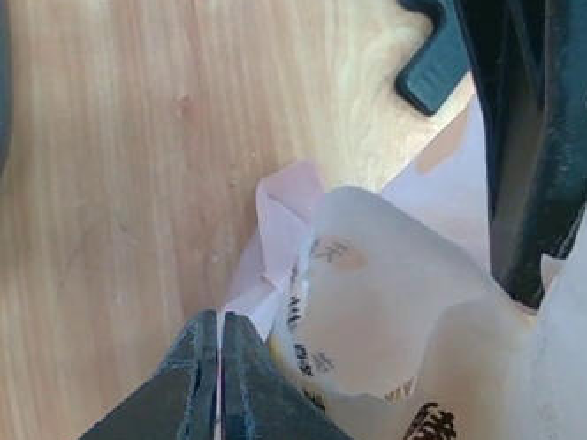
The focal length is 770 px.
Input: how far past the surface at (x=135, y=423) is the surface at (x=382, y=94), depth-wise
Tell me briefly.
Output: By about 22.9 cm.
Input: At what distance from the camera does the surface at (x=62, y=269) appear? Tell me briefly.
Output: I'd say 29.8 cm.
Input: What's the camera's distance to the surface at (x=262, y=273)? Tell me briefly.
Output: About 30.1 cm.
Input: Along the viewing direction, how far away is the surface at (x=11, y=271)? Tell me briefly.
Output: Depth: 29.7 cm.
